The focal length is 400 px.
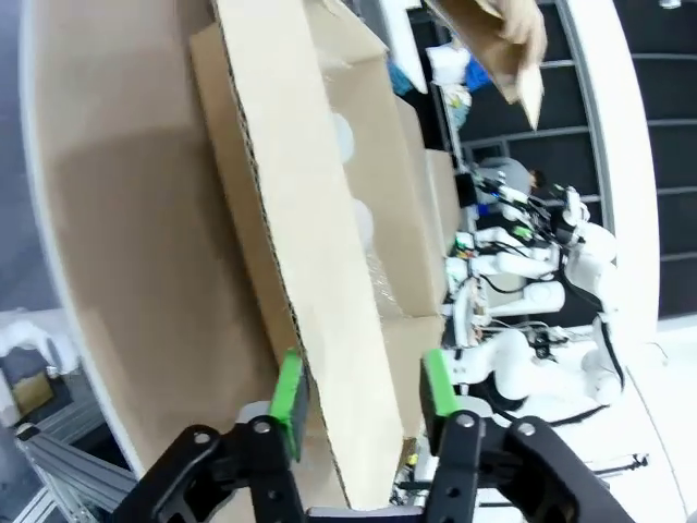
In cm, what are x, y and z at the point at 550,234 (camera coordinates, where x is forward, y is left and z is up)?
(92.2, -51.9, 8.4)

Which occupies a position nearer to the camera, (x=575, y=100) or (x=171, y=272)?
(x=171, y=272)

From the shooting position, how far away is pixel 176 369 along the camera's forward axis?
22.1 cm

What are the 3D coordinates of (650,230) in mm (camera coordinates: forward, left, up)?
(3948, -3823, 468)

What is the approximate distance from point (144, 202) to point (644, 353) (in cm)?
540.7

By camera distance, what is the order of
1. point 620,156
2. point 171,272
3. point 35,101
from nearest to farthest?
point 35,101, point 171,272, point 620,156

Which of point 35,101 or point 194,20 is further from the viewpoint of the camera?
point 194,20

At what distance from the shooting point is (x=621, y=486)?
234.9cm

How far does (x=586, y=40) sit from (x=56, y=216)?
17.051ft

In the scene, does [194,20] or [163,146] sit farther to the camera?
[194,20]

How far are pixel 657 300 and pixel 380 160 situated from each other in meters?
5.51

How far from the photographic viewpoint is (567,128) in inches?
162.26

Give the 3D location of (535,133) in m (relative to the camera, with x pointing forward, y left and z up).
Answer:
(4.319, -2.311, 1.653)

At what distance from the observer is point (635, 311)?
14.061 ft

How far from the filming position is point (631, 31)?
128.67 inches

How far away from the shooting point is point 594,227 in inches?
36.16

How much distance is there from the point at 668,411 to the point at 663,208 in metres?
2.53

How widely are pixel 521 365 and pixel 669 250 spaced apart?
4.69 m

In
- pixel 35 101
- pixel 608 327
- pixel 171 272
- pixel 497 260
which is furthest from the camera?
pixel 497 260

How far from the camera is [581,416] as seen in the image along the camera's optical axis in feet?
3.44

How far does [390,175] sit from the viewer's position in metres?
0.52

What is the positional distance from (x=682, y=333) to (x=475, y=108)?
13.637 ft

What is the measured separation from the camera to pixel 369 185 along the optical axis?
0.53 metres
